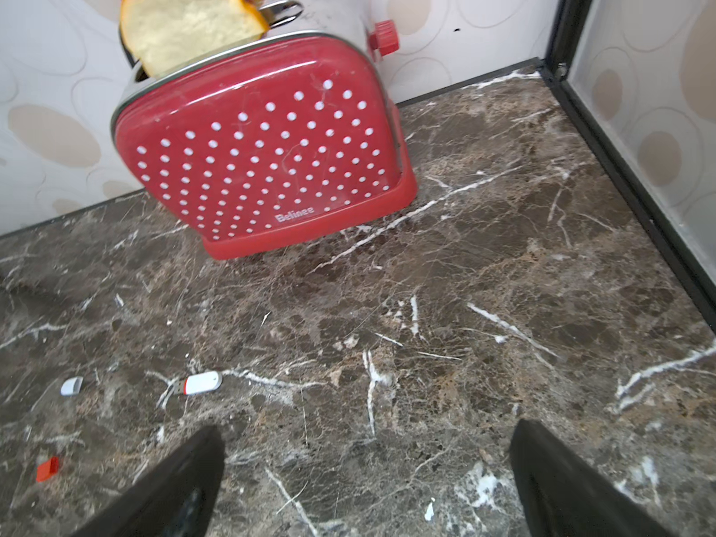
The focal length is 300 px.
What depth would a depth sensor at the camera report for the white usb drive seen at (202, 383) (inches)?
13.2 inches
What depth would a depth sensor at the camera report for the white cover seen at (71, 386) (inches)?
15.2 inches
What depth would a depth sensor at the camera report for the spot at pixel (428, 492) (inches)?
9.5 inches
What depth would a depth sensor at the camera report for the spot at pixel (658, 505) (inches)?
7.9 inches
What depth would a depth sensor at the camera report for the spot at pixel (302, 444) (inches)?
11.2 inches
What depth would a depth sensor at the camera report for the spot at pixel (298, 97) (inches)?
9.2 inches
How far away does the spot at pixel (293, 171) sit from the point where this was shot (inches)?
11.4 inches
